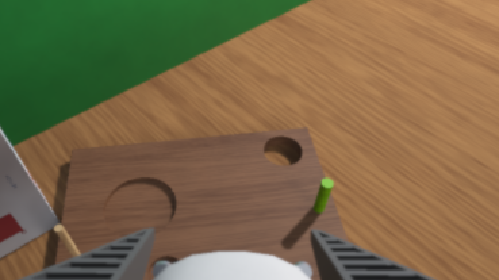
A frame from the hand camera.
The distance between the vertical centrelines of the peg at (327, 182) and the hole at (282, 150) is 2.3 inches.
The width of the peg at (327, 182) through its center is 0.3 inches.
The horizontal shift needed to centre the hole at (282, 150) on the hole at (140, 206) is 4.7 inches.
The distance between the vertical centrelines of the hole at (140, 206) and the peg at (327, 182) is 5.1 inches.
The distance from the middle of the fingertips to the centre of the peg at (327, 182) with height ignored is 3.9 inches.
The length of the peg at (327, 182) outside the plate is 1.3 inches.
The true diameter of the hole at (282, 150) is 1.2 inches.
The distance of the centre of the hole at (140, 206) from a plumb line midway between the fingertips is 4.0 inches.
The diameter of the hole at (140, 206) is 2.0 inches.
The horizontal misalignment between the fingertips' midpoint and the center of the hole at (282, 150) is 5.4 inches.
